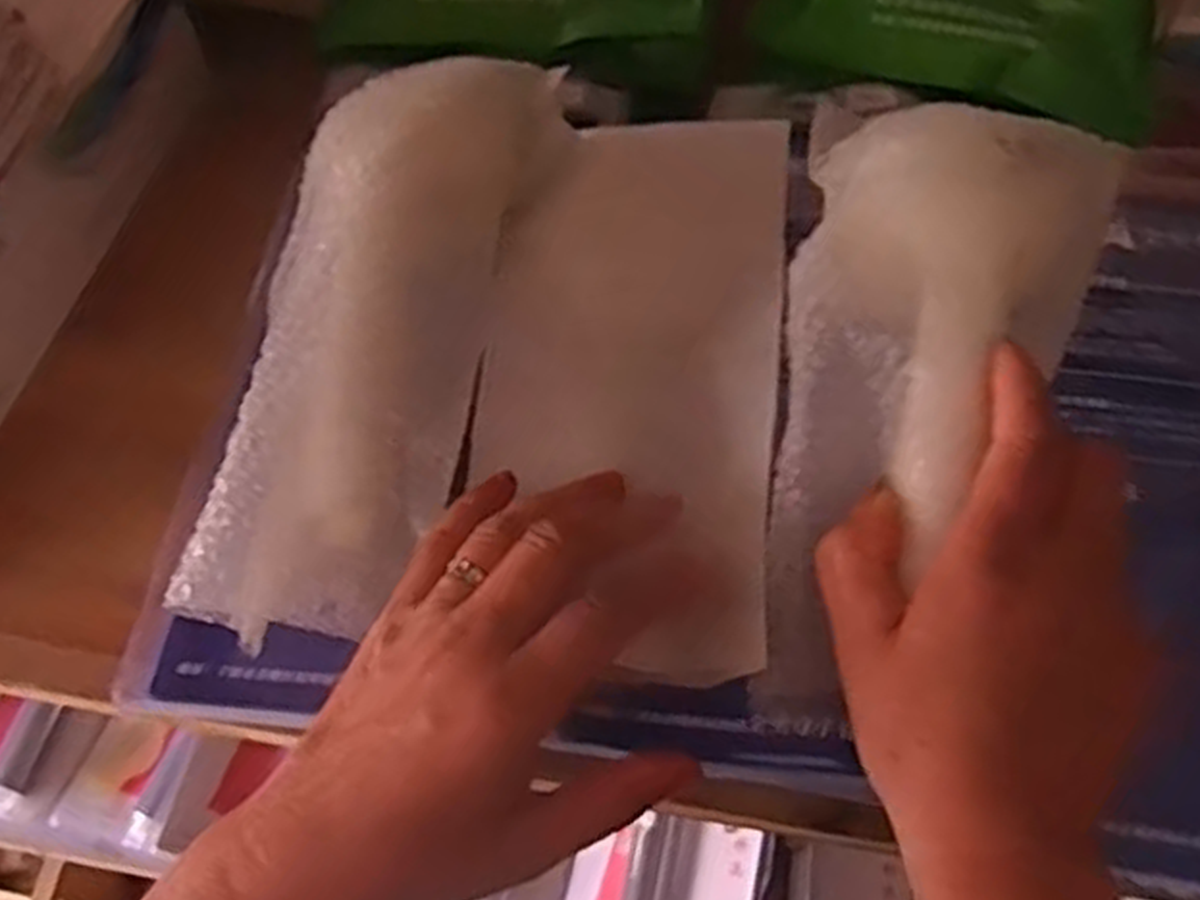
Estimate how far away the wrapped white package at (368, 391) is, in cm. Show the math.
Opposite edges: (447, 60), (251, 651)
True span: about 22.3 cm
Span in pixels = sqrt((447 - 251)^2 + (651 - 60)^2) = 623 px
Focal length: about 1110 px
Distance = focal length * true span / span in pixels = 1110 * 22.3 / 623 = 39.7 cm
